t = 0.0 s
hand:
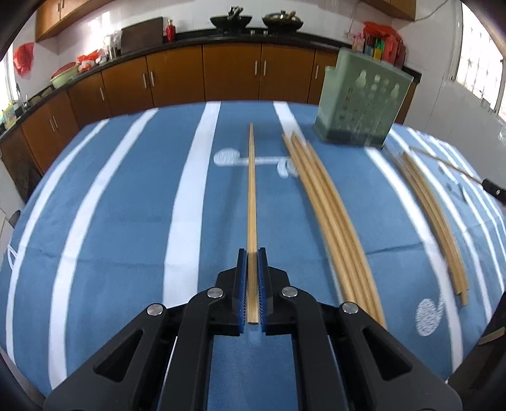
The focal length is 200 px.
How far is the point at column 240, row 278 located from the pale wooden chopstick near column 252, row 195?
About 8.8 cm

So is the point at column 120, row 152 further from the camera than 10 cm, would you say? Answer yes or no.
Yes

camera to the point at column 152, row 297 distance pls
About 12.0 cm

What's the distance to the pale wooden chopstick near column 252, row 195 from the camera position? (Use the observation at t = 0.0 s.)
About 16.4 cm

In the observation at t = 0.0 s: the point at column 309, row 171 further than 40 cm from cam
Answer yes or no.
No

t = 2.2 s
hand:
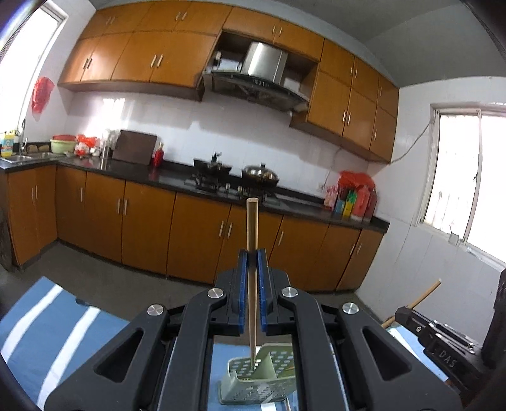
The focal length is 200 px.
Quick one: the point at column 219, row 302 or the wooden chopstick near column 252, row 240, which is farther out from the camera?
The wooden chopstick near column 252, row 240

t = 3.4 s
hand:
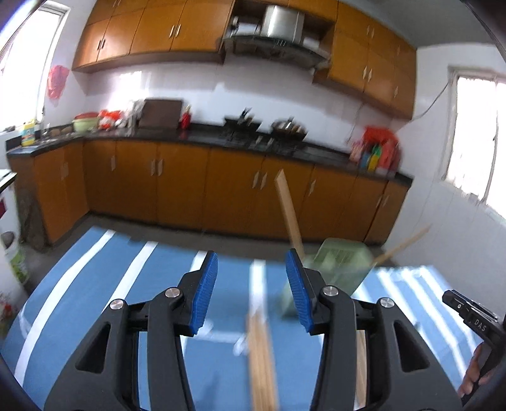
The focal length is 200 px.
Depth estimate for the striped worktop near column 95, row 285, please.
About 26.9 cm

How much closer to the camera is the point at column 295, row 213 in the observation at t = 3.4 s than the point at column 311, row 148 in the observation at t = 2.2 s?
35.3 cm

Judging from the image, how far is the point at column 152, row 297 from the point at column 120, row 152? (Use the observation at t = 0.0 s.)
About 22.7 cm

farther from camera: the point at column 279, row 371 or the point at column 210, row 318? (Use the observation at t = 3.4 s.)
The point at column 210, row 318

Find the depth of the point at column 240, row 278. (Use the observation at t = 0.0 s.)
About 8.8 cm

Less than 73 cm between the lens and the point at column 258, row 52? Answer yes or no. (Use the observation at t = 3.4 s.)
No

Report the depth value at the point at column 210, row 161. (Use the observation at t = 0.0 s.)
About 22.5 cm

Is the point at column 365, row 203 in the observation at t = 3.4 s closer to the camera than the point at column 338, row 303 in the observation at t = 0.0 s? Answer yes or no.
No

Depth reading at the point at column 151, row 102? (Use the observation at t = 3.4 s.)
About 151.5 cm

